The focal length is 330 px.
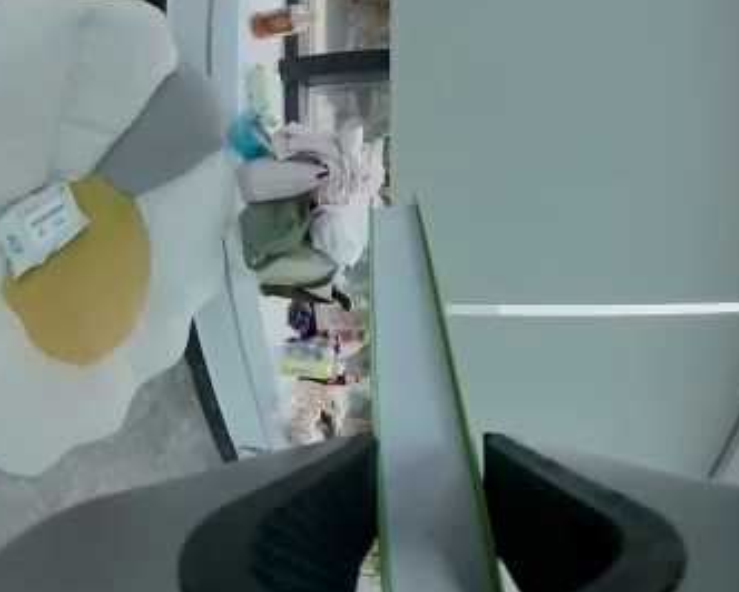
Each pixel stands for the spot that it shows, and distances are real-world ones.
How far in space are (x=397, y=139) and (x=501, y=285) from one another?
60.3cm

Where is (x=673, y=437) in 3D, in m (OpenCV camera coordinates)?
(1.419, 0.722, 1.156)

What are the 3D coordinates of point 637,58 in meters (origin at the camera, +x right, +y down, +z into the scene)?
(0.836, -0.772, 0.714)

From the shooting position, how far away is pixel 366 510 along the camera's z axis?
8.8 centimetres

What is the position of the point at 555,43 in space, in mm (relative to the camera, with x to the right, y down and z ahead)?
(548, -790, 773)

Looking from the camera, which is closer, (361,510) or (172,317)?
(361,510)

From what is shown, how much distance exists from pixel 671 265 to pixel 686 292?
5.86 inches

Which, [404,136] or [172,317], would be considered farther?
[404,136]

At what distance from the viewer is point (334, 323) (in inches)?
60.81

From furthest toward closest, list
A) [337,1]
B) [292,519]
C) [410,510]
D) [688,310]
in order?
[337,1] > [688,310] > [410,510] > [292,519]

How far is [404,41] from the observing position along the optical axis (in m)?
0.88

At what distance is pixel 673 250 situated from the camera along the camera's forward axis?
0.90 meters

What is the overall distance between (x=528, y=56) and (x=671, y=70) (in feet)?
1.70

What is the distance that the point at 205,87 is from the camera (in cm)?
67.3

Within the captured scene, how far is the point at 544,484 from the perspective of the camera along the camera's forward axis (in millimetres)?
62

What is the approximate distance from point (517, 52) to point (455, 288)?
0.80 m

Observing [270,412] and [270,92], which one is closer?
[270,92]

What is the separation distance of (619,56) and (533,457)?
1.27 metres

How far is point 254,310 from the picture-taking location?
106.2 cm

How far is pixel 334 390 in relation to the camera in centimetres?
127.7

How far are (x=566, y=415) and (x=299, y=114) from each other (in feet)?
5.18

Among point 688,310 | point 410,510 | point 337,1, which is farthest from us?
point 337,1

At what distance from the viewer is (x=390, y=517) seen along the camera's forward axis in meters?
0.08
